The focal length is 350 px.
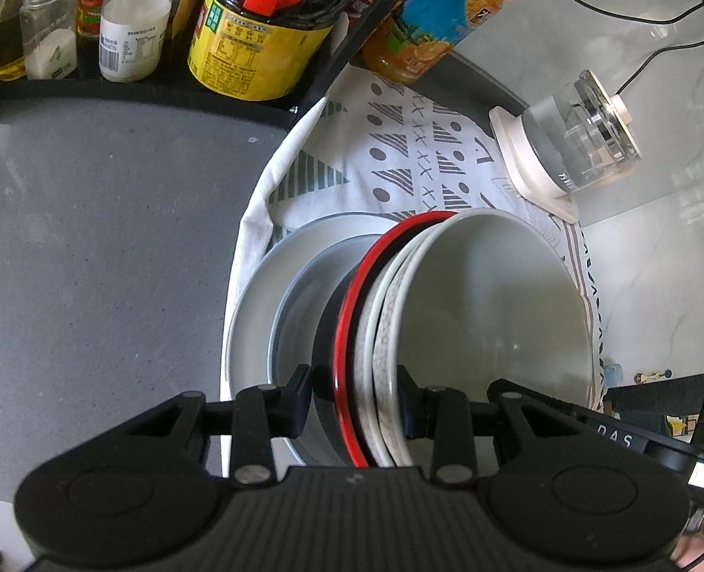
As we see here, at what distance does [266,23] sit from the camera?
6.71 inches

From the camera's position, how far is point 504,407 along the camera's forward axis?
3.51 inches

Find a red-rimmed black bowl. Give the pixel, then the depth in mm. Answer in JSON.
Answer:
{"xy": [346, 333], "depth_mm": 125}

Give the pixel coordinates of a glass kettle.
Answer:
(576,129)

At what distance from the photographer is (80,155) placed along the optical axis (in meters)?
0.186

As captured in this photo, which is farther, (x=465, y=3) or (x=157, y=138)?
(x=465, y=3)

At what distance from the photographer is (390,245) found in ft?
0.465

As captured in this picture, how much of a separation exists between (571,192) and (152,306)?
56.2cm

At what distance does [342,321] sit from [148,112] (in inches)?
9.55

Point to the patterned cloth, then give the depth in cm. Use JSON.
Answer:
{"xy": [404, 162], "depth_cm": 34.2}

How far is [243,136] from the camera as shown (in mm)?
261

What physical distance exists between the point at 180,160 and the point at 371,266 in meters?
0.189

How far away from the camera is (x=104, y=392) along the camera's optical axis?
17.0 cm

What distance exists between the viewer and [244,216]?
229 mm

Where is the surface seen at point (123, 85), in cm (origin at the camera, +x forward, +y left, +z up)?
(19.3, 17.9, 15.8)

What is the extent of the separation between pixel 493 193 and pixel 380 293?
364 mm

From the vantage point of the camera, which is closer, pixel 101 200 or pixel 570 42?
pixel 101 200

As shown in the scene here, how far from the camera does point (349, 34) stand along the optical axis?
189 millimetres

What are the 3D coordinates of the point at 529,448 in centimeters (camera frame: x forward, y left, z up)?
(6.3, -3.9, -3.6)

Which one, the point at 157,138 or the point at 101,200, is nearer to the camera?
the point at 101,200
